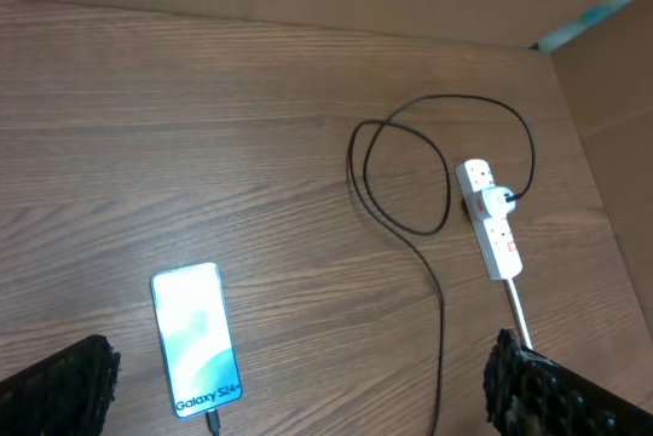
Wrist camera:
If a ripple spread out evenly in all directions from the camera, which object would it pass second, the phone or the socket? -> the socket
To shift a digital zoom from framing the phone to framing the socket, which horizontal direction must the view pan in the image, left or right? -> right
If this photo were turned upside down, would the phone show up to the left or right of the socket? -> right
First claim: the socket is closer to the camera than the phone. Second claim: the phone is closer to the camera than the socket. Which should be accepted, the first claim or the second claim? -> the second claim
